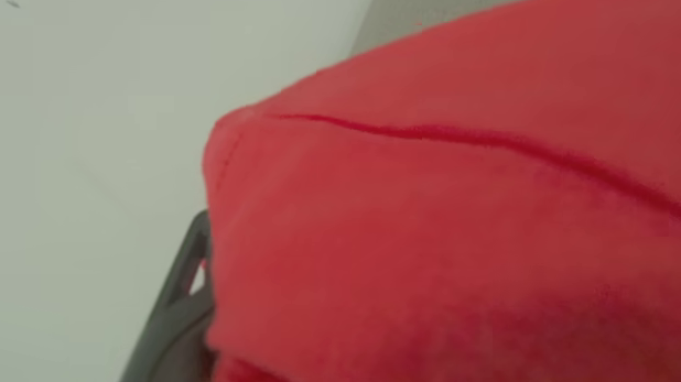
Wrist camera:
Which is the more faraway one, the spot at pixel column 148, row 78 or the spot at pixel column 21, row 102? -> The spot at pixel column 148, row 78.
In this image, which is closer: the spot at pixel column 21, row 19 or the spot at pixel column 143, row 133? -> The spot at pixel column 21, row 19.
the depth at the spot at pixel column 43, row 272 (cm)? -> About 34.8 centimetres.
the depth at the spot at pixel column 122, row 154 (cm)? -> About 38.4 centimetres.
